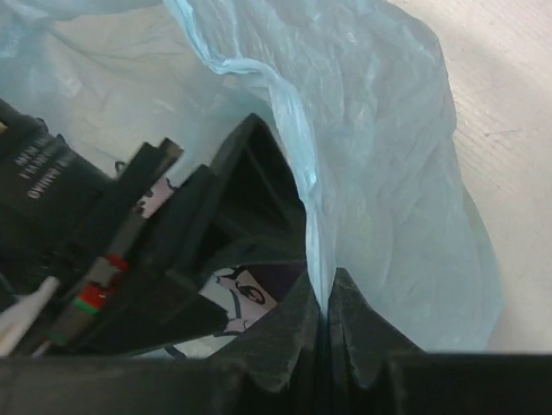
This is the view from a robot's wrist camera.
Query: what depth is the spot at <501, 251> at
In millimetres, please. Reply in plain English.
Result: It's about 326 mm away.
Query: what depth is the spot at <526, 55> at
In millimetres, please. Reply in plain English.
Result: It's about 321 mm away.
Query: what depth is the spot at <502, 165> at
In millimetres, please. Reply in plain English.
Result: It's about 326 mm away.
